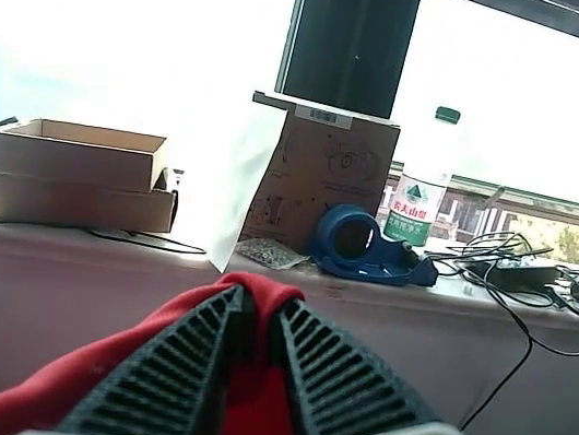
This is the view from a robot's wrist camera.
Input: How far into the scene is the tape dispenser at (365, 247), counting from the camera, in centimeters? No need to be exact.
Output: 64 cm.
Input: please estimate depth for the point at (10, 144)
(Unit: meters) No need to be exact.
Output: 0.50 m.
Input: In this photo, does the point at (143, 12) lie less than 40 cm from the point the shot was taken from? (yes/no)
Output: No.
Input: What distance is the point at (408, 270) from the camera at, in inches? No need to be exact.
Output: 25 in.
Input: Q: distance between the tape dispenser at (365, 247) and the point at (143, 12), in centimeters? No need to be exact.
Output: 50 cm.
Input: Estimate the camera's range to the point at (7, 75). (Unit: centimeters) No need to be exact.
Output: 76 cm.
